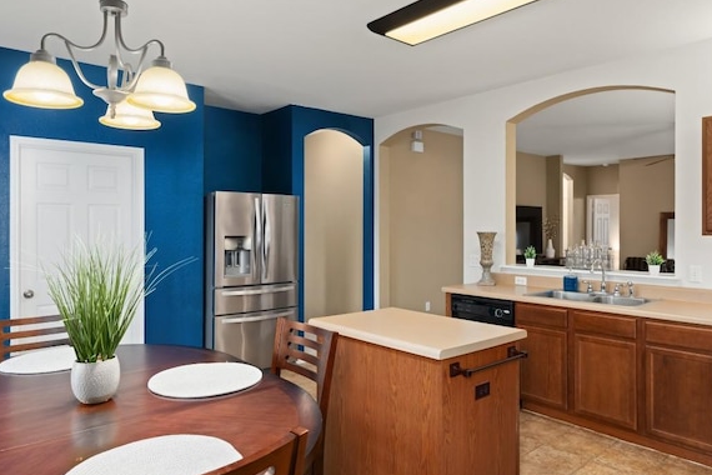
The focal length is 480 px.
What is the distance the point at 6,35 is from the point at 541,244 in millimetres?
7873

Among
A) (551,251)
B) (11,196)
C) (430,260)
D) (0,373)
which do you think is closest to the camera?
(0,373)

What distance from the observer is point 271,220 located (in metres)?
4.45

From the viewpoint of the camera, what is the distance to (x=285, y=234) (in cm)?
455

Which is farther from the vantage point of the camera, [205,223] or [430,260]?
[430,260]

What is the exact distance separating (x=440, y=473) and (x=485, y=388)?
1.26 feet

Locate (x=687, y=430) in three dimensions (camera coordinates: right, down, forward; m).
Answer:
(1.85, 1.08, 2.66)

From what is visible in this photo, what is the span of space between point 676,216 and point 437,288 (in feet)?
12.0

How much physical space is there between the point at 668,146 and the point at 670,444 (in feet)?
20.0

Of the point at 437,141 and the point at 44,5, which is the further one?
the point at 437,141

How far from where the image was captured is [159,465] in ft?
3.82

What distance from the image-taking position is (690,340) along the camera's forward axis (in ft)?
8.65

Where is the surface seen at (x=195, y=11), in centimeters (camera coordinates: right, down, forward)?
(-89, -126, 273)

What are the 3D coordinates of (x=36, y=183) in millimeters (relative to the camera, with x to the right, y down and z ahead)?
(-2255, -384, 3478)

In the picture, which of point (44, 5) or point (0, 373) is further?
point (44, 5)

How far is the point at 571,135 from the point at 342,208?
3.51 metres

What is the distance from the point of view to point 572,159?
8.95 meters

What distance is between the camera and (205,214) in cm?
432

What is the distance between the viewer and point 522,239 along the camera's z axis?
27.7 feet

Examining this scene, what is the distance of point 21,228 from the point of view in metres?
3.42

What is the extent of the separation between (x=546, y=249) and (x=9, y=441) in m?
8.67

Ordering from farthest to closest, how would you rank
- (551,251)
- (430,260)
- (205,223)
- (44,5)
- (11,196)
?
1. (551,251)
2. (430,260)
3. (205,223)
4. (11,196)
5. (44,5)

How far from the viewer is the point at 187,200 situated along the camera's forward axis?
4142 mm
